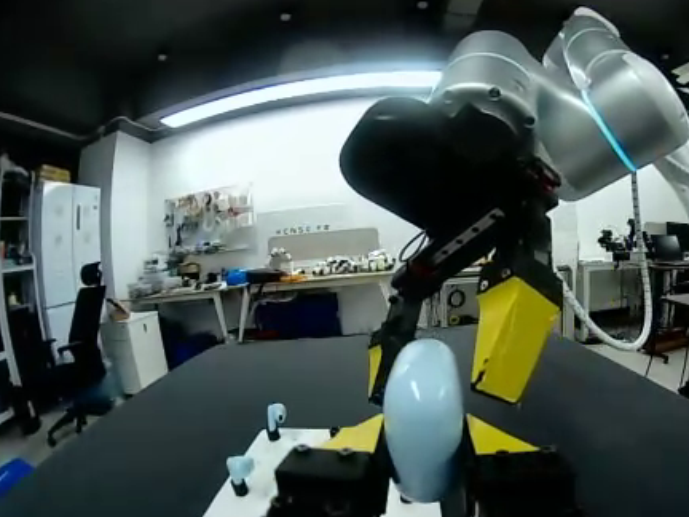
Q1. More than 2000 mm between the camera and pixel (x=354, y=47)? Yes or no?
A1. Yes.

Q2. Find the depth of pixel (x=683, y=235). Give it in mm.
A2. 2164

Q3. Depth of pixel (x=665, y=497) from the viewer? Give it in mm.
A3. 95

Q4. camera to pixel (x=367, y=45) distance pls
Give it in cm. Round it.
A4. 270

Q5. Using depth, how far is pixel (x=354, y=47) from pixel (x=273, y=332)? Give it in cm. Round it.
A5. 264

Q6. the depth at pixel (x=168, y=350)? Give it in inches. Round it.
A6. 107

